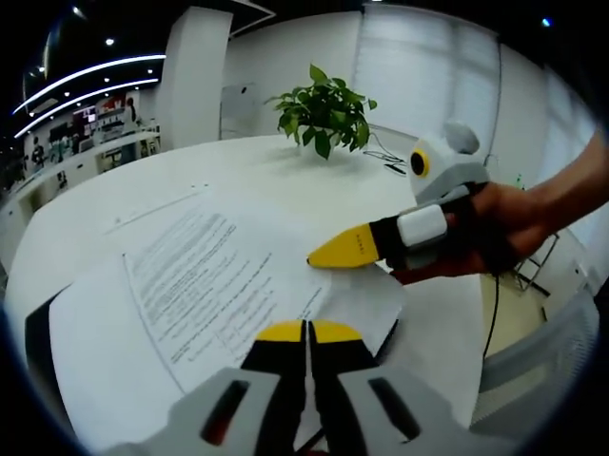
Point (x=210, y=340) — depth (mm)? 136mm
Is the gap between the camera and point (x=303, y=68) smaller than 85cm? No
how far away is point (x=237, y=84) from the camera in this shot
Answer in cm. 266.5cm
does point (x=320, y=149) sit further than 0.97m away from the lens No
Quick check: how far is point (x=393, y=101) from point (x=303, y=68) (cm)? 128.9cm
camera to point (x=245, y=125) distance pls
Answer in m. 2.934m
